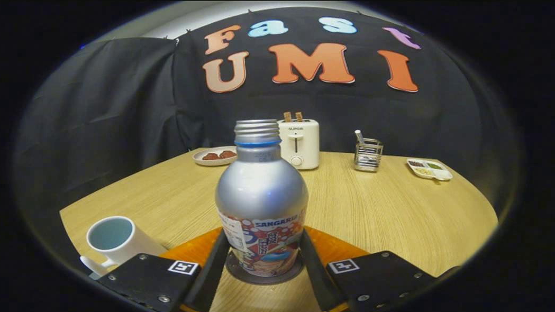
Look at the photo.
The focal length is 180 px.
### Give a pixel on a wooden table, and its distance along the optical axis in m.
<392, 210>, 0.222 metres

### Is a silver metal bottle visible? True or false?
True.

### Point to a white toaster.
<299, 143>

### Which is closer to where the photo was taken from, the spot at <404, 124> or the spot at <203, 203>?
The spot at <203, 203>.

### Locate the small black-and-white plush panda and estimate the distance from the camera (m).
Not in view.

